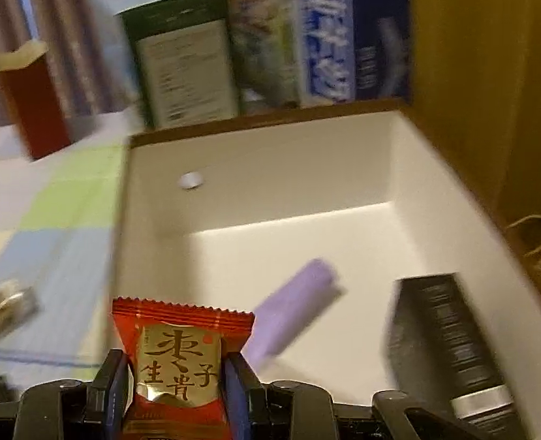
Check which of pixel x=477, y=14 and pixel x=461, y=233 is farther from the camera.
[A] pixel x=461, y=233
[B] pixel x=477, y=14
B
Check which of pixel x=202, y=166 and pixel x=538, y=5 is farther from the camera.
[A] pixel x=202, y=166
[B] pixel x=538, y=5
B
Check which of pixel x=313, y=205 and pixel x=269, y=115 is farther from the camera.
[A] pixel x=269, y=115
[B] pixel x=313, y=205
B
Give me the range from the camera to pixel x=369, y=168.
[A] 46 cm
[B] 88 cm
A
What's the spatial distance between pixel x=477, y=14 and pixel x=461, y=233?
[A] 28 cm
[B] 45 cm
B
